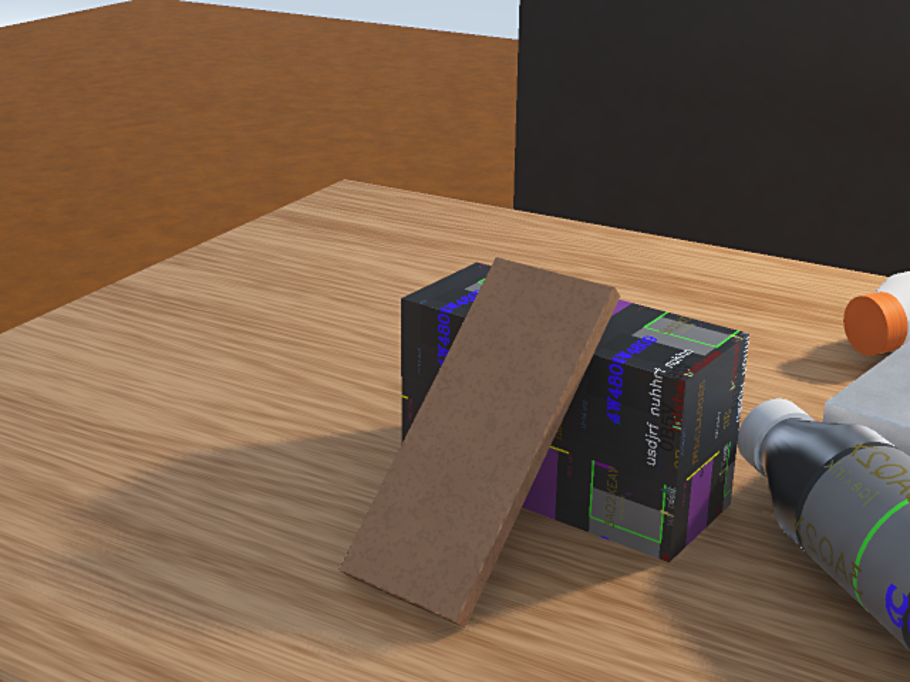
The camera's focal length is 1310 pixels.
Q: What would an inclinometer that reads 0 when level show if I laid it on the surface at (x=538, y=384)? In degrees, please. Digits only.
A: 44
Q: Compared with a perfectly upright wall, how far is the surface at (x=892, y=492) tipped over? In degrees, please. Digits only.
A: 67
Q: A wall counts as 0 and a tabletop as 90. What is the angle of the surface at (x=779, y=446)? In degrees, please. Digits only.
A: 33
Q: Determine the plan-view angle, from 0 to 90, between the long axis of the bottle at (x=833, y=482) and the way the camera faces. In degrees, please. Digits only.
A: 19
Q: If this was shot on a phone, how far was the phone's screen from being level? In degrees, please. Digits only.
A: 66
